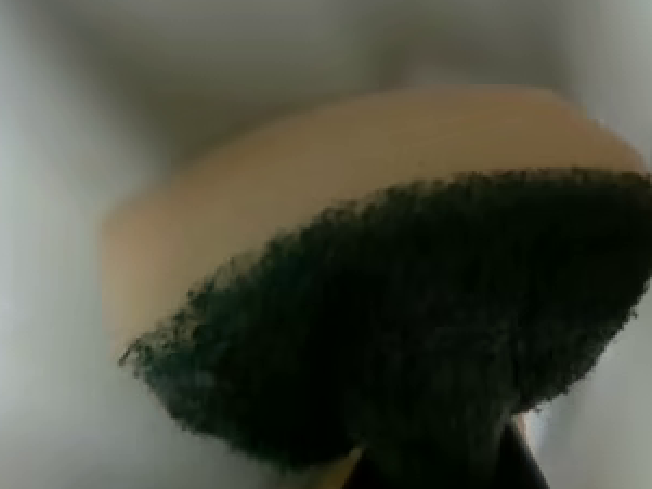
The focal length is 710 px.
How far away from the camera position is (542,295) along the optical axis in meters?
0.07

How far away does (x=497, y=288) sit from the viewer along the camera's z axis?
0.07 metres

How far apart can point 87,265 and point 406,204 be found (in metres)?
0.04

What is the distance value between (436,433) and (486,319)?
1.3cm

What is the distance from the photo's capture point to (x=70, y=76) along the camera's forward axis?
0.252 ft

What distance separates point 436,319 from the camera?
7.0cm

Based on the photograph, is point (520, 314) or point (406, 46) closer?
point (520, 314)

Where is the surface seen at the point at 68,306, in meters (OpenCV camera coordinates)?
(-0.028, 0.007, 0.084)

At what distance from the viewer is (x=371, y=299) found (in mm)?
70

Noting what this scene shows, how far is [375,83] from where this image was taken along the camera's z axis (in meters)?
0.09

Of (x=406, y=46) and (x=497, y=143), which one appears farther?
(x=406, y=46)

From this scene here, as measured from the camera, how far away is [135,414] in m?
0.09

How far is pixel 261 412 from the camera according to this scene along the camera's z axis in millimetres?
77

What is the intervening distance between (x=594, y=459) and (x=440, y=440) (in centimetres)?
6.6

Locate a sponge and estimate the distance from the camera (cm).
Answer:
(406, 297), 7.0 cm

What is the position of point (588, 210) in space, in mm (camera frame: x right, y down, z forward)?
(27, -3, 68)

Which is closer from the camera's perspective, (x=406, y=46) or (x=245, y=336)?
(x=245, y=336)
